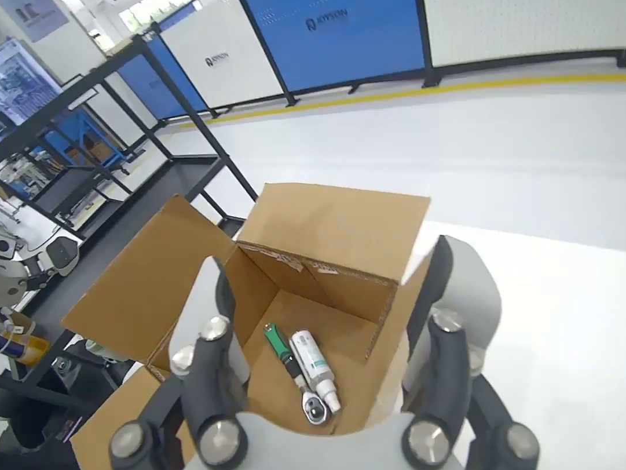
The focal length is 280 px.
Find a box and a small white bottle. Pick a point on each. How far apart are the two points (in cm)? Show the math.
Box: at (319, 259), depth ≈ 37.8 cm
Small white bottle: at (319, 376), depth ≈ 39.6 cm
Gap in the image plane ≈ 16.5 cm
Depth gap = 39.6 − 37.8 = 1.8 cm
Total distance = √(gap in the image plane² + depth gap²) = √(16.5² + 1.8²) = 16.6 cm
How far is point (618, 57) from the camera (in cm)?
147.1
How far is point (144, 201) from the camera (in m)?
0.856
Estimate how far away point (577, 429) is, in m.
0.299
